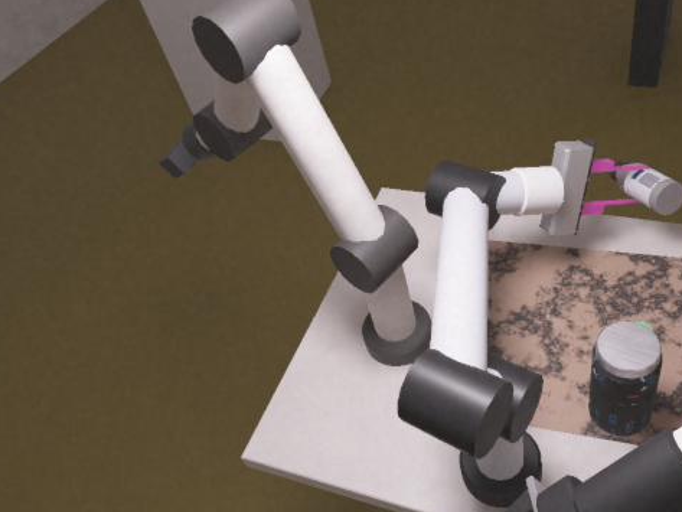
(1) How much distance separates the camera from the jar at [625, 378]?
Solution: 75cm
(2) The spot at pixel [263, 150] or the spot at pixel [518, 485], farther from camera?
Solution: the spot at pixel [263, 150]
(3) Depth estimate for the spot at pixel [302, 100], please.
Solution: 76cm
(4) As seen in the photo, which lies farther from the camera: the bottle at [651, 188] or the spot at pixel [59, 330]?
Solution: the spot at pixel [59, 330]
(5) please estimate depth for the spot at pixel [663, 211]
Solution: 93cm
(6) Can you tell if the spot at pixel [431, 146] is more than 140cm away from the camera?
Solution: yes
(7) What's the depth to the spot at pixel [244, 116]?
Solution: 88cm
